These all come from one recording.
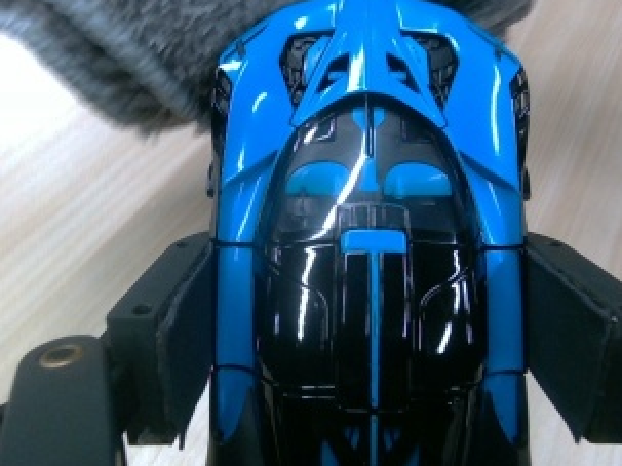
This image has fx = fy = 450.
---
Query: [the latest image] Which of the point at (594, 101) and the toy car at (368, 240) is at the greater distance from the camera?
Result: Of the point at (594, 101) and the toy car at (368, 240), the one with the larger depth is the point at (594, 101).
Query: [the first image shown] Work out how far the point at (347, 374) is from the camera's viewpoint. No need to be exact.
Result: The camera sees the point at (347, 374) at a depth of 7 centimeters.
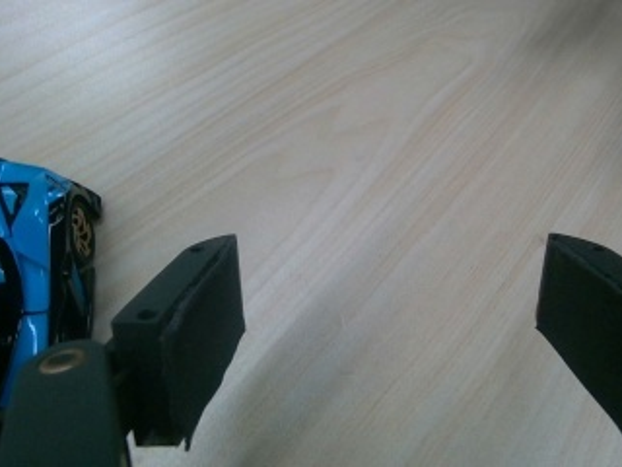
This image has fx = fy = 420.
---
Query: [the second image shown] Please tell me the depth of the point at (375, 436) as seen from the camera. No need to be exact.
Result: The image puts the point at (375, 436) at a depth of 13 centimeters.
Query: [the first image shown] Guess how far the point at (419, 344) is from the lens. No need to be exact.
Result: Measured from the camera, the point at (419, 344) is 7 centimeters away.
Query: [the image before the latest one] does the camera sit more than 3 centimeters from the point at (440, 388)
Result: Yep.
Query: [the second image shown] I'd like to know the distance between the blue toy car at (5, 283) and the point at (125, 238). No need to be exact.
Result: From the blue toy car at (5, 283) to the point at (125, 238) it is 4 centimeters.
